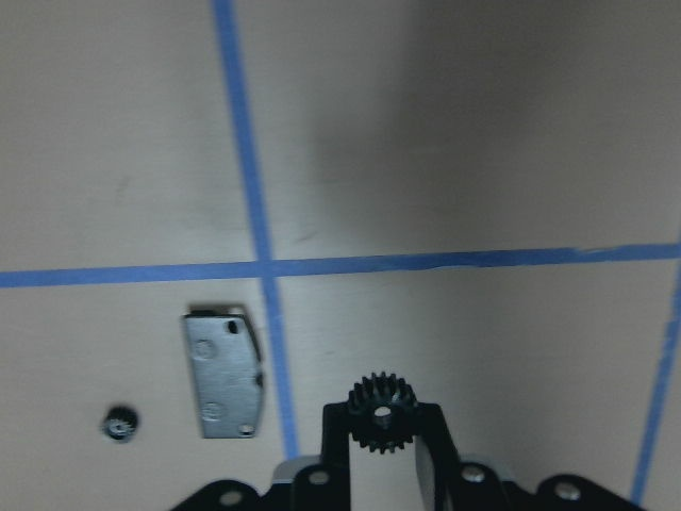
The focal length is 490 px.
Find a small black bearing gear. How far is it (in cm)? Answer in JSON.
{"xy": [381, 404], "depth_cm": 15.0}
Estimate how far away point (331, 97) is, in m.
0.247
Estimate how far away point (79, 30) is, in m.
0.235
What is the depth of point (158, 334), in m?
0.298
